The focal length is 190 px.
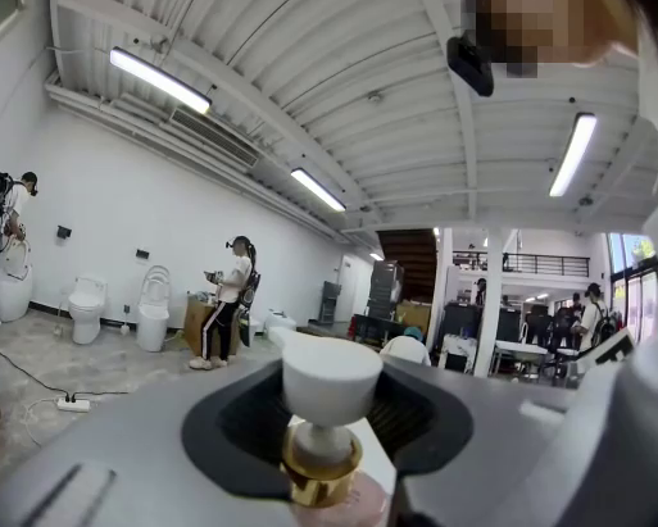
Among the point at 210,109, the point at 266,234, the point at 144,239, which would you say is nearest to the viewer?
the point at 210,109

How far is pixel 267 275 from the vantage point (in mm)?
3561

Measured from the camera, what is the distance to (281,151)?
2.42 m

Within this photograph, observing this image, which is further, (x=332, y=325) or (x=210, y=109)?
(x=332, y=325)

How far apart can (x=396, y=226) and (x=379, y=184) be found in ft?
3.57

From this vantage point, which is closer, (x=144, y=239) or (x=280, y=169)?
(x=144, y=239)

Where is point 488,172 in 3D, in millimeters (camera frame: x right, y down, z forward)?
(1982, -1129, 1887)

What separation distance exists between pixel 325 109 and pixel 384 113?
0.59m

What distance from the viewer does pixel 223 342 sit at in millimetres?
1902

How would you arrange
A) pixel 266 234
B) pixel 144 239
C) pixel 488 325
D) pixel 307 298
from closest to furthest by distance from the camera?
pixel 144 239
pixel 488 325
pixel 266 234
pixel 307 298

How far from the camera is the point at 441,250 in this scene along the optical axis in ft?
11.28

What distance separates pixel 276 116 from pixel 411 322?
11.186 feet

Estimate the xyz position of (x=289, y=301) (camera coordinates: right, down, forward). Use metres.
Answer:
(-0.845, 0.824, 4.014)

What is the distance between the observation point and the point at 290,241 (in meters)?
3.98

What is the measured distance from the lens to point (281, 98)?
5.124 ft

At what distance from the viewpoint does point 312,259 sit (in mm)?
4531

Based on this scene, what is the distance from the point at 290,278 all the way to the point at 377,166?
273.5 cm

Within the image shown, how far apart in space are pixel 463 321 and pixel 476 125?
9.110ft

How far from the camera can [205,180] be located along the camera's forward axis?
99.54 inches

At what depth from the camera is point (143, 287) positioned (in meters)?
1.79

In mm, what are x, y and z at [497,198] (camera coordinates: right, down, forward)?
(2519, -977, 2297)

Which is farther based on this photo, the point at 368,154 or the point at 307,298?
the point at 307,298

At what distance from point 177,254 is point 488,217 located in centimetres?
479.4
